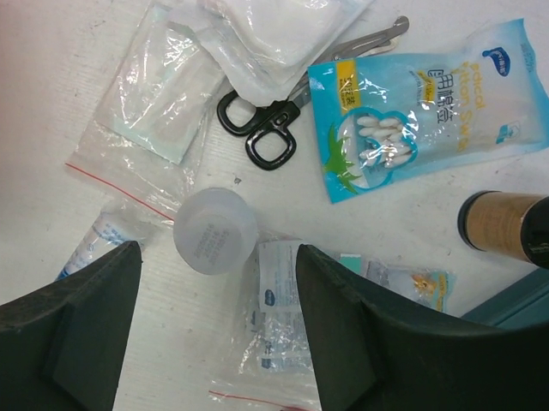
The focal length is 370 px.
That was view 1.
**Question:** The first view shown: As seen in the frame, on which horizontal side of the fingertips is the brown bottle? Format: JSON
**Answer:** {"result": "right"}

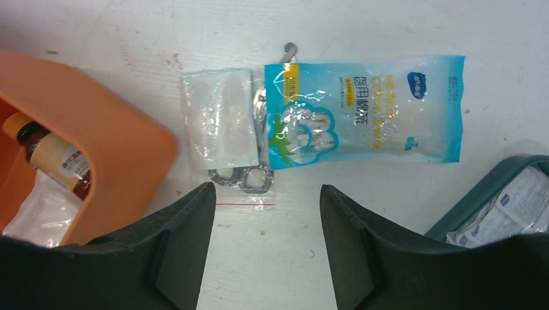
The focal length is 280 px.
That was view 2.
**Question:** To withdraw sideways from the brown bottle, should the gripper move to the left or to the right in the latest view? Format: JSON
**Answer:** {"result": "right"}

